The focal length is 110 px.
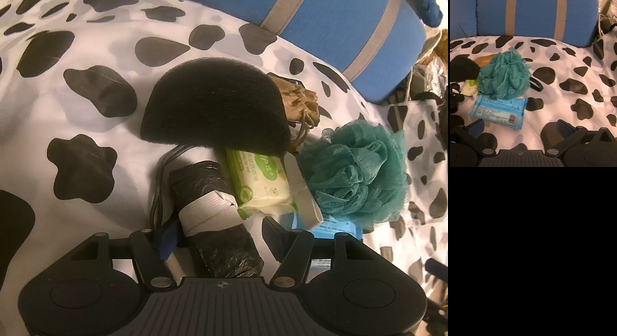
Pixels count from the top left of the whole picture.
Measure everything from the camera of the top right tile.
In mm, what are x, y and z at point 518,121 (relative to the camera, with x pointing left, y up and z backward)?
(32, -82, -226)

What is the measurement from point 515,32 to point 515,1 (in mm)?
155

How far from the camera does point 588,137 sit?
0.077m

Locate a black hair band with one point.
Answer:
(534, 86)

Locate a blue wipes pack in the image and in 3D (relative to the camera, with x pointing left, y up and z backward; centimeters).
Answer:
(500, 110), at (7.4, -6.1, -23.6)

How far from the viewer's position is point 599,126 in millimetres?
223

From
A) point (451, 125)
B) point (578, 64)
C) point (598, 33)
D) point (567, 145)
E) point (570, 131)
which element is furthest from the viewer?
point (598, 33)

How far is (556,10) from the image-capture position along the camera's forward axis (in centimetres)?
39.8

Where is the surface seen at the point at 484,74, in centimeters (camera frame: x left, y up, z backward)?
(10.5, 2.1, -22.1)

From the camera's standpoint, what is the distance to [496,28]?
18.22 inches

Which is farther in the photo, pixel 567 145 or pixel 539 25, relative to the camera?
pixel 539 25

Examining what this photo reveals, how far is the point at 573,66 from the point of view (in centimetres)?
36.9

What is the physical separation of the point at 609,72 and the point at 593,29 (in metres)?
0.218

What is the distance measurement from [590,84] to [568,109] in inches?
5.70

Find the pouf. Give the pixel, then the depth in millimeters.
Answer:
(504, 78), 197 millimeters

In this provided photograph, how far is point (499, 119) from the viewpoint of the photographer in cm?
22.2

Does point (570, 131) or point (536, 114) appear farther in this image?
point (536, 114)

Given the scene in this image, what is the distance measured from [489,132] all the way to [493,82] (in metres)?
0.109

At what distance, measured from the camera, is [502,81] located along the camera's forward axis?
200mm

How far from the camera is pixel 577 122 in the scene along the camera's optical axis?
0.760 ft
